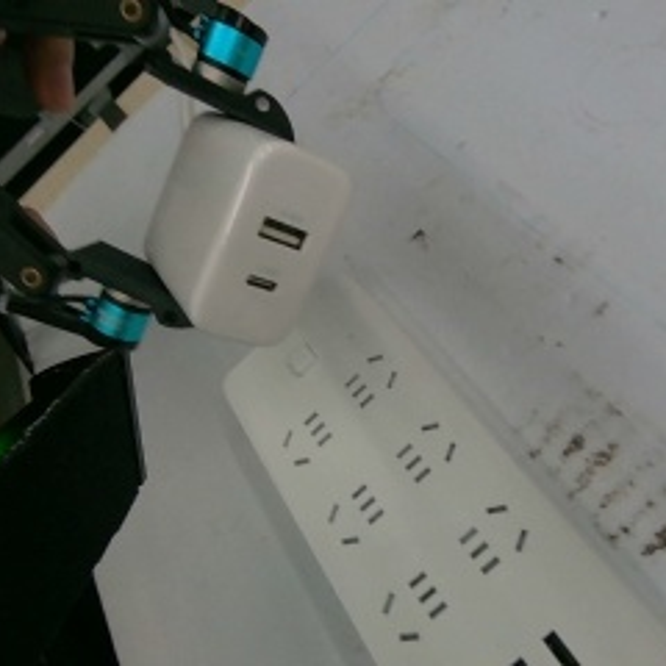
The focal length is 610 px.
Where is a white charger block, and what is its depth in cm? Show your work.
Position in the image: (251, 206)
Edges: (200, 328), (277, 141)
Apparent span = √((277 - 200)² + (328 - 141)²) = 202 px
Real span ≈ 4.5 cm
Depth = focal length × real span / apparent span = 610 × 4.5 / 202 = 13.6 cm
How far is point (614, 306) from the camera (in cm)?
25.8
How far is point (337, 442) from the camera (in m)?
0.262
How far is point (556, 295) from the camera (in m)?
0.272
